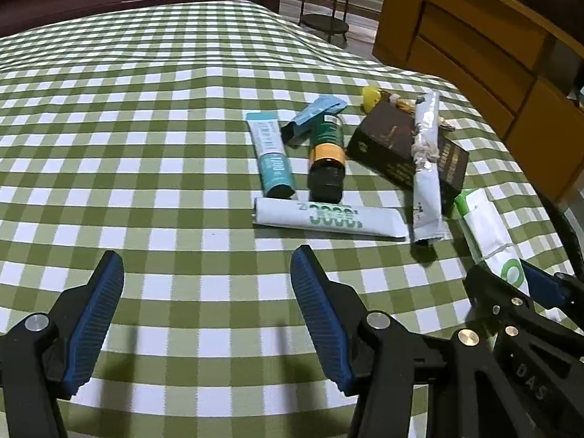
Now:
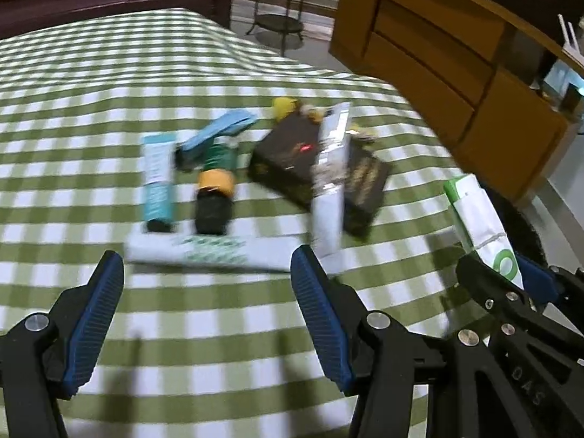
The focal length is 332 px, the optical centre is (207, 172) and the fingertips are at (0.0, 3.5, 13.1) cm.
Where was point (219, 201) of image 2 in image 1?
[335, 171]
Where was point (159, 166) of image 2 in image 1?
[271, 139]
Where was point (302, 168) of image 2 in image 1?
[401, 148]
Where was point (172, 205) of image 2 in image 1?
[290, 174]
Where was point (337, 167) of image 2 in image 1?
[433, 147]
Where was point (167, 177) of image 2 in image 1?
[281, 149]
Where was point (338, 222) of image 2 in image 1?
[438, 194]
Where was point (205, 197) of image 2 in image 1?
[320, 168]
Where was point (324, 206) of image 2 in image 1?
[425, 179]
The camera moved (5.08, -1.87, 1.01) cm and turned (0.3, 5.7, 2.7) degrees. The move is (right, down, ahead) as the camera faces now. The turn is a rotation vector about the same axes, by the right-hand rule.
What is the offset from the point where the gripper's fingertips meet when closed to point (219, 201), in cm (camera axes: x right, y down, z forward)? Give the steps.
Same point in image 1: (335, 171)
Lens distortion: too large to triangulate
Estimated depth: about 18.4 cm
Right of the camera = (x - centre x) * depth / focal length = (219 - 207) * 18.4 / 332 = 0.7 cm
Down from the camera = (y - centre y) * depth / focal length = (201 - 172) * 18.4 / 332 = 1.6 cm
Offset = (right, down, depth) - fingertips = (0.7, 1.6, 18.4) - (0.0, 3.5, 13.1) = (0.7, -1.9, 5.3) cm
Between the fingers? no
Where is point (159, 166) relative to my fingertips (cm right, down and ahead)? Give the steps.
Same point in image 1: (271, 139)
Lens distortion: small
Corrected for the turn = (271, 139) rotated by (-0.3, -5.7, -2.7) degrees = (236, 139)
Disparity in x = 236 - 159 = 77 px
Pixels from centre = 236 - 207 = 29 px
Depth = (focal length * move right - pixels from centre * move ahead) / disparity = (332 * 5.08 - 29 * 1.01) / 77 = (1686.56 - 29.29) / 77 = 1657.27 / 77 = 21.5 cm
Right of the camera = (x - centre x) * depth / focal length = (159 - 207) * 21.5 / 332 = -3.1 cm
Down from the camera = (y - centre y) * depth / focal length = (166 - 172) * 21.5 / 332 = -0.4 cm
Offset = (right, down, depth) - fingertips = (-3.1, -0.4, 21.5) - (0.0, 3.5, 13.1) = (-3.1, -3.9, 8.4) cm
Between the fingers? no
